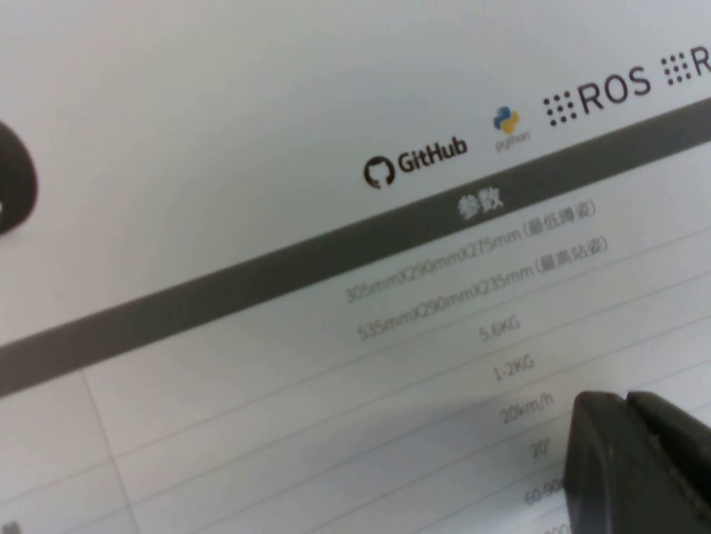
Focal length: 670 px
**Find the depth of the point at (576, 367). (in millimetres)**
121 millimetres

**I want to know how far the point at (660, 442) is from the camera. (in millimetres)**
94 millimetres

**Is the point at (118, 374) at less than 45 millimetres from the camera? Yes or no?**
no

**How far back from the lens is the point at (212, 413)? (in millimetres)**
109 millimetres

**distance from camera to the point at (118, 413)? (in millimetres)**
106 millimetres

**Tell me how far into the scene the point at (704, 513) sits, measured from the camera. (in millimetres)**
76 millimetres

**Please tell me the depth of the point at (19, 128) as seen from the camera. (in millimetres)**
106 millimetres

